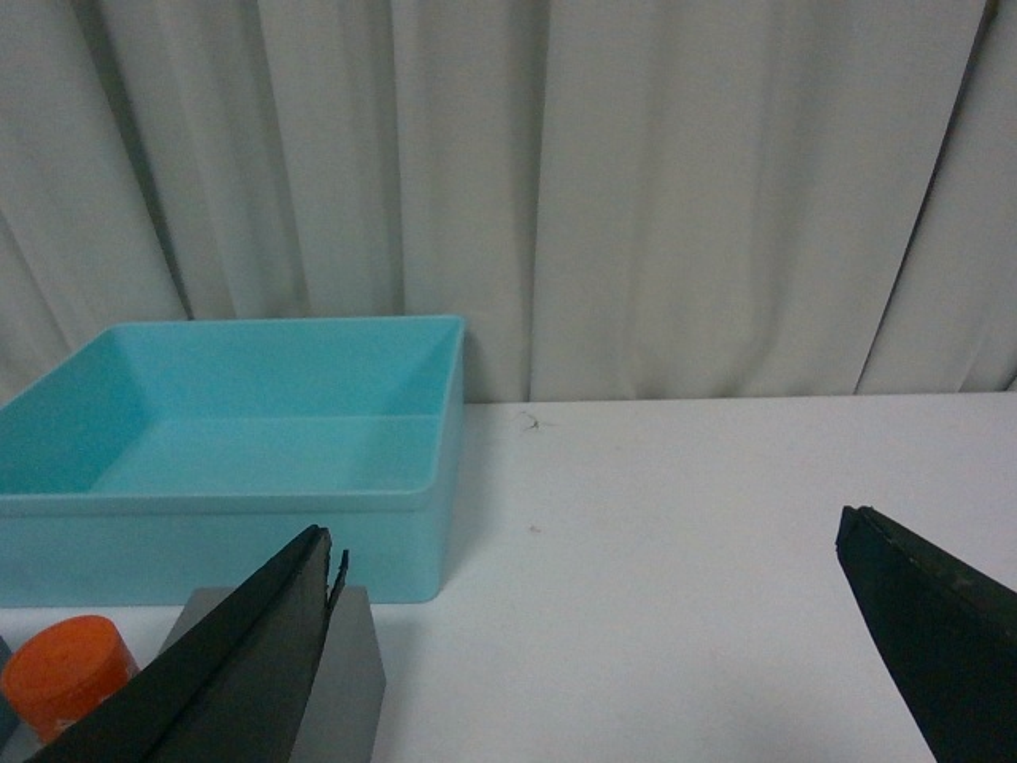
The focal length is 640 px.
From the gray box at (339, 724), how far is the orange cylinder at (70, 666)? 126 millimeters.
